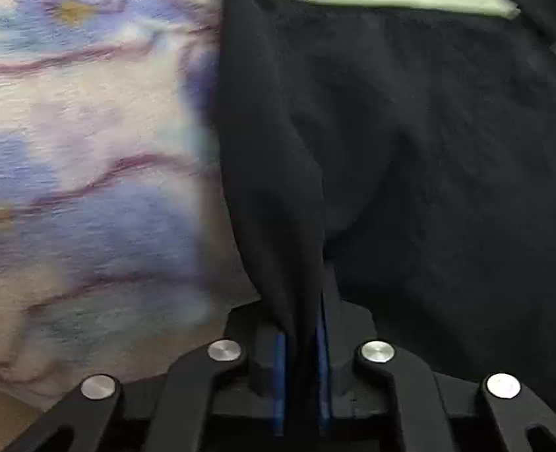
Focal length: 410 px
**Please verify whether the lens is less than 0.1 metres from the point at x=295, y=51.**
no

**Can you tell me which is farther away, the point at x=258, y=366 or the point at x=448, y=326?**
the point at x=448, y=326

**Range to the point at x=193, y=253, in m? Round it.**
around 0.12 metres

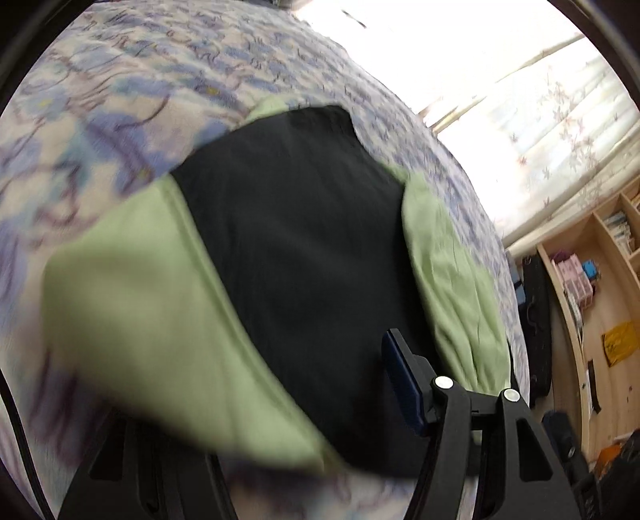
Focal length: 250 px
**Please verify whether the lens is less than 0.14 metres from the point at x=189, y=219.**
yes

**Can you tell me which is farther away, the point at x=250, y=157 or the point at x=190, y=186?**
the point at x=250, y=157

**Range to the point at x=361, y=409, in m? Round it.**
around 0.10 metres

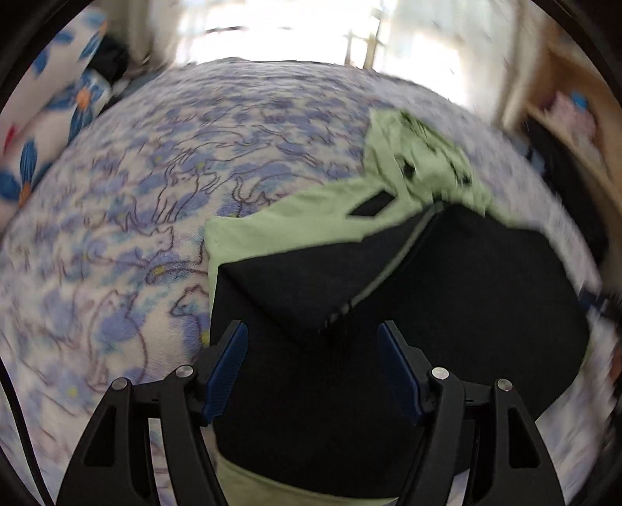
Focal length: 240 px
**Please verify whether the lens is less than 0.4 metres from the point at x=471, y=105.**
no

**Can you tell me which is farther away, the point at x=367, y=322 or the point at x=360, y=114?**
the point at x=360, y=114

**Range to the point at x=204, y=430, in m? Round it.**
around 0.13 metres

